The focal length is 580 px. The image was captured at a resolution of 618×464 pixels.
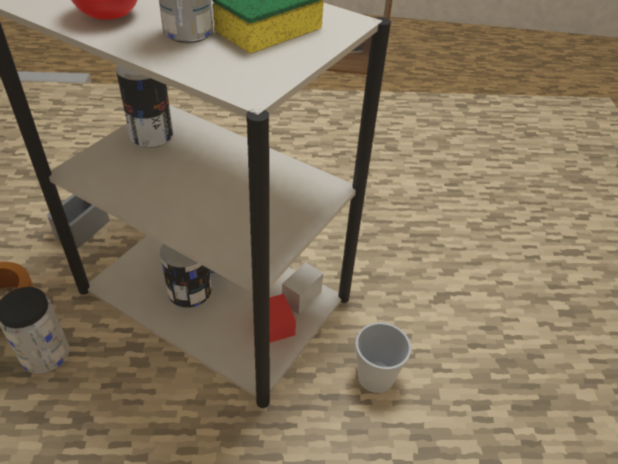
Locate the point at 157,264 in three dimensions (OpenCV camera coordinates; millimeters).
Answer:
(-271, 59, 1033)

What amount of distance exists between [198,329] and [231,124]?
0.604 metres

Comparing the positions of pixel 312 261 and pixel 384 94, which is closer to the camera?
pixel 312 261

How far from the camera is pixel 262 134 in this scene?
20.21 inches

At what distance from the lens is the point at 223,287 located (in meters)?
1.003

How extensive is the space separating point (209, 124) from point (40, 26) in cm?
34.0

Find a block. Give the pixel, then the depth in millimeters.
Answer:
(280,319), 912 millimeters

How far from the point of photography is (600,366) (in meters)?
0.932

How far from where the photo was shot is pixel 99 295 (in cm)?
97.7

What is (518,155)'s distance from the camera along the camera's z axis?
133.9 centimetres

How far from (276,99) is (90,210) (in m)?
0.652

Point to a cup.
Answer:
(381, 353)

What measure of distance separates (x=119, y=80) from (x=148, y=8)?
0.176 m

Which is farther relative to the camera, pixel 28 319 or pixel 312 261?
pixel 312 261

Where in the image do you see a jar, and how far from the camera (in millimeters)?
[33, 329], 804 millimeters

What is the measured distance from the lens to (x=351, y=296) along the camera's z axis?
39.87 inches

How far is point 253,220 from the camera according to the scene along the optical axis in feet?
1.928

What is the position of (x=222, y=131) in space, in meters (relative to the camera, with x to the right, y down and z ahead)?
(-0.137, -0.160, 0.913)

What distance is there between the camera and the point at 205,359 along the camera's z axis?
897 millimetres

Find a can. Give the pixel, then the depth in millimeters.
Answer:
(185,278), 911 millimeters

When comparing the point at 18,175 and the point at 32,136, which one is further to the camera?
the point at 18,175
